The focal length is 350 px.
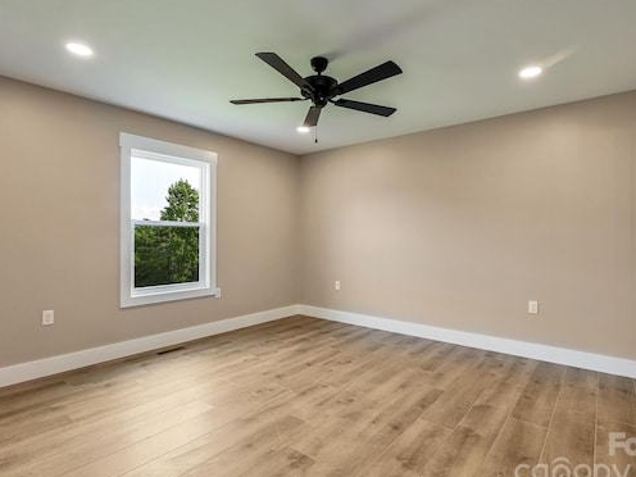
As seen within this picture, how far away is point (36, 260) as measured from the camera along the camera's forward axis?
10.2 feet

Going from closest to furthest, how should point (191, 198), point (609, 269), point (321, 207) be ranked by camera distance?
point (609, 269) → point (191, 198) → point (321, 207)

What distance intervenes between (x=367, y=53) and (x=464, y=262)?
2.53 meters

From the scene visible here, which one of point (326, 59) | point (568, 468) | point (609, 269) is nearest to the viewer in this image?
point (568, 468)

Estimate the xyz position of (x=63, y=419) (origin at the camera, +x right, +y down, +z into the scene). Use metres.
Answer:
(-1.68, 1.20, 2.37)

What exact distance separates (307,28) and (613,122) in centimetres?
287

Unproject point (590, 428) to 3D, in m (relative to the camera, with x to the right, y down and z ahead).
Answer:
(1.74, 1.21, 2.16)

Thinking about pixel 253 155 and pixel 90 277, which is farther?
pixel 253 155

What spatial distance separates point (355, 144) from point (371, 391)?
3.28 m

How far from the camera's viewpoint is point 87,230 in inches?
133

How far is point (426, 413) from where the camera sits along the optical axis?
2399mm

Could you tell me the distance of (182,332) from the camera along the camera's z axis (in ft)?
13.4

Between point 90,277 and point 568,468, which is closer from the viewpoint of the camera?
point 568,468

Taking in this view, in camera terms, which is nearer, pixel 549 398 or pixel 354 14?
pixel 354 14

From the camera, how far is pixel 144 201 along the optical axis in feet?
12.7

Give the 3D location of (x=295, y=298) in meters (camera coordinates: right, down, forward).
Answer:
(-0.35, 0.94, 5.51)

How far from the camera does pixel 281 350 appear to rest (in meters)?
3.74

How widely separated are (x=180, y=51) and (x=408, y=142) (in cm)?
283

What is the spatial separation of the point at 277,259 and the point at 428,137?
2709 mm

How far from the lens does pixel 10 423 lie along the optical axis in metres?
2.33

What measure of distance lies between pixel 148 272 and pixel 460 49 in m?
3.70

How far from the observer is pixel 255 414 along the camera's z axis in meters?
2.40

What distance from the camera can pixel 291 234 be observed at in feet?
17.9
